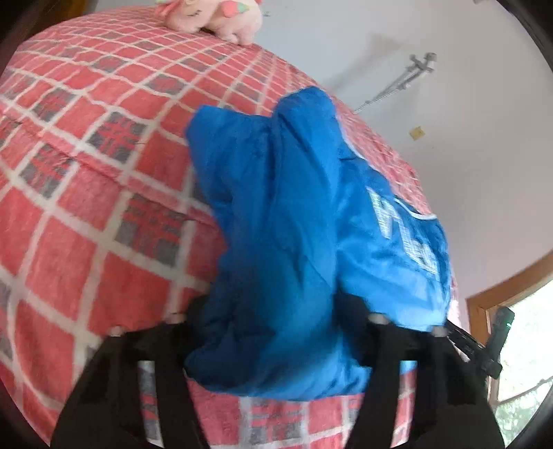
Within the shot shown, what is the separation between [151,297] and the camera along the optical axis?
9.2 centimetres

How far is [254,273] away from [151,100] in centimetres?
18.5

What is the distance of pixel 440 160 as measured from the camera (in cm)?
123.0

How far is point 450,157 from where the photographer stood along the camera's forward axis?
118.6cm

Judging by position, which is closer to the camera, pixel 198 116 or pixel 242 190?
pixel 242 190

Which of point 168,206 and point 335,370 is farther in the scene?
point 168,206

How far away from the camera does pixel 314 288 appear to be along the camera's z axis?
96mm

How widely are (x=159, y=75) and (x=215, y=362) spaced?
0.28 m

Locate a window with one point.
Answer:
[525, 345]

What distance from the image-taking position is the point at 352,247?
5.71 inches

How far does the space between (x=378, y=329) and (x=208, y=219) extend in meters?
0.12

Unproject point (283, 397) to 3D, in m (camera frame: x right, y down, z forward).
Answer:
(0.003, 0.086, 0.081)

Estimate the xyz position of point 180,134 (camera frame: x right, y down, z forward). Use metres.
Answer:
(-0.081, -0.077, 0.152)

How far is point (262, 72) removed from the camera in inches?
13.91

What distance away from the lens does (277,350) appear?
0.263 feet

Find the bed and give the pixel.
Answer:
[86,155]

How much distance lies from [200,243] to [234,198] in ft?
0.11

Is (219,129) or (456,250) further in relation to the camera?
(456,250)

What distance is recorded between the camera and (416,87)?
851mm
